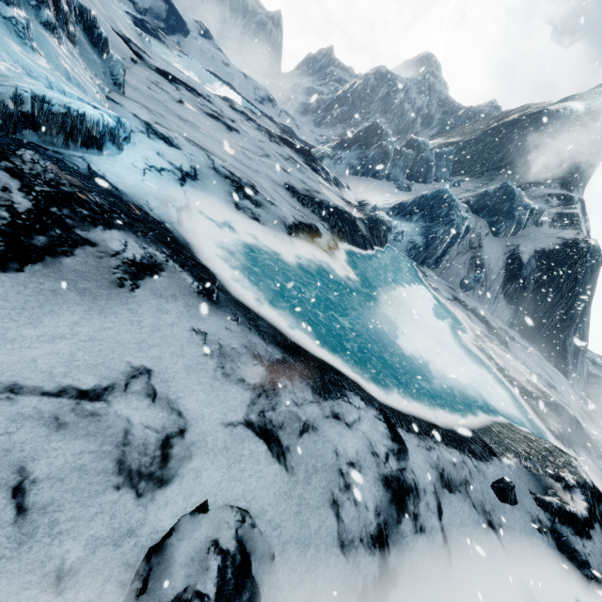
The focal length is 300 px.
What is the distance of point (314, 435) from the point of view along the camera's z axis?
3801mm

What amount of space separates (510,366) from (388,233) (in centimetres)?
1226

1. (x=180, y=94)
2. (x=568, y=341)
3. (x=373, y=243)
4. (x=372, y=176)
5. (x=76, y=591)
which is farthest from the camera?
(x=372, y=176)

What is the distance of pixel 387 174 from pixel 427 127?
53089mm

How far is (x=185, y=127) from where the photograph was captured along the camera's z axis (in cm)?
1168

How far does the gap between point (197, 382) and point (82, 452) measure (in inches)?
46.4

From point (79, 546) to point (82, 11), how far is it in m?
12.6

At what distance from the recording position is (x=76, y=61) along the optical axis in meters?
7.93

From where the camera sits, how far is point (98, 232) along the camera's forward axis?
381cm

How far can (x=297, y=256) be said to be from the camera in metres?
9.36

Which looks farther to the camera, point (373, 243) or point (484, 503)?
point (373, 243)

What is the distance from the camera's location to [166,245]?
4.91 m

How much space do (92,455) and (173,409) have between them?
2.41 ft

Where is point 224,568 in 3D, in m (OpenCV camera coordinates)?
(-0.62, 2.16, 2.43)

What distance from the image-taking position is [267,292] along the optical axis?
6898 millimetres

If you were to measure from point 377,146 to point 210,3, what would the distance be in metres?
80.0

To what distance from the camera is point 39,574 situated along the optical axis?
195 centimetres

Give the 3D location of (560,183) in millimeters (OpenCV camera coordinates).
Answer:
(31693, -14322, 36812)

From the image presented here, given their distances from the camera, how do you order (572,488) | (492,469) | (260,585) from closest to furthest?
1. (260,585)
2. (492,469)
3. (572,488)

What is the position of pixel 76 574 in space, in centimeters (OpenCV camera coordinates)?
(-152, 185, 204)

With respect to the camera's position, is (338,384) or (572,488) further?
(572,488)

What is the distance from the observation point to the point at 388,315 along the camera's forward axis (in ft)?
36.5

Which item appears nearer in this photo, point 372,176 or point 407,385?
point 407,385
